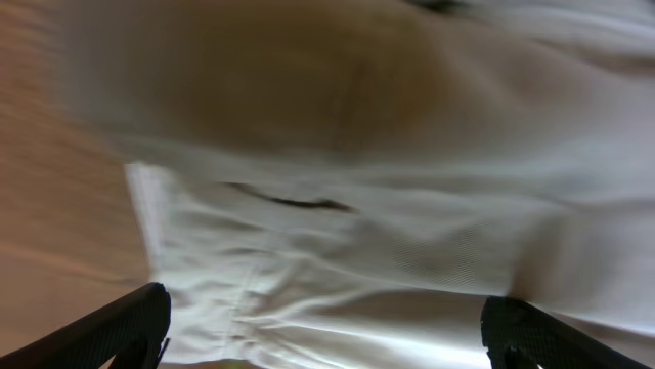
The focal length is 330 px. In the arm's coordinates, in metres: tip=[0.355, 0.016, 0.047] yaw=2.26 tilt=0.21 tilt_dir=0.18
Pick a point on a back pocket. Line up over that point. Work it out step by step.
Back pocket: at (297, 201)
Spot straight below the gripper: (339, 194)
Error right in the image: about -0.018 m
Error up in the image: about -0.006 m
Image right, in the arm's axes = (cos(yaw), sin(yaw)) = (cos(2.26), sin(2.26)) = (-0.636, 0.772)
Image up, in the arm's axes = (-sin(yaw), cos(yaw)) = (-0.772, -0.636)
Move = error right * image right + error up * image up = -0.018 * (-0.636, 0.772) + (-0.006) * (-0.772, -0.636) = (0.016, -0.010) m
New position = tip + move = (0.355, 0.016) + (0.016, -0.010) = (0.371, 0.006) m
Length of the move = sqrt(0.016^2 + (-0.010)^2) = 0.019 m
Lined up before moving (within 0.02 m)? 0.019 < 0.02, so yes
